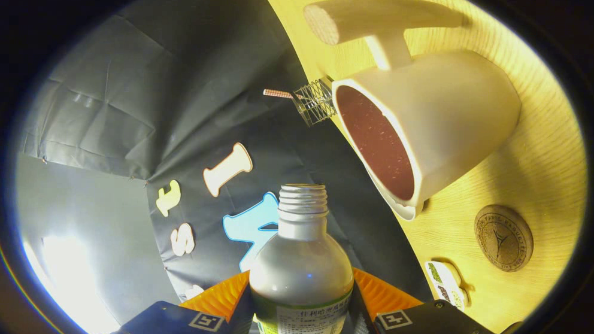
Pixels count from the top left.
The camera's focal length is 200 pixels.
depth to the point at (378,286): 90 mm.
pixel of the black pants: No black pants in this image.
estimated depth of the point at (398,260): 469 mm.
